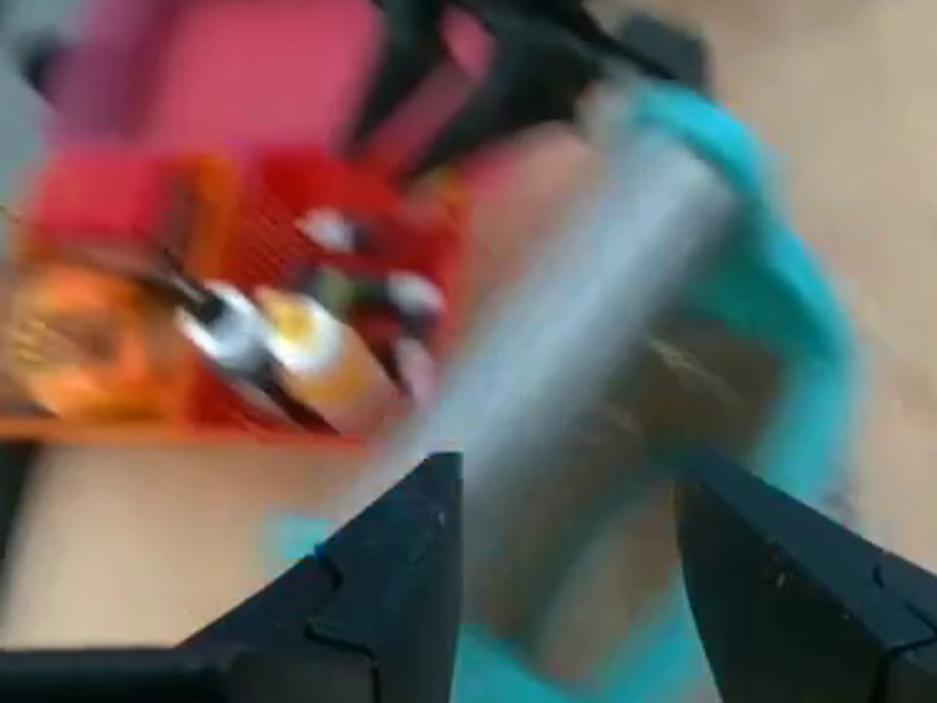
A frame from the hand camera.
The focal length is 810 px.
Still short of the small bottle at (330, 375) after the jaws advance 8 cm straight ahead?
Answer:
yes
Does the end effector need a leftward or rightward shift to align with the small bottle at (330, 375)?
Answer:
left
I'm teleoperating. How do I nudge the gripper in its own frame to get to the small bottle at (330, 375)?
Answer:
7.4 cm left, 6.7 cm down, 19.7 cm forward
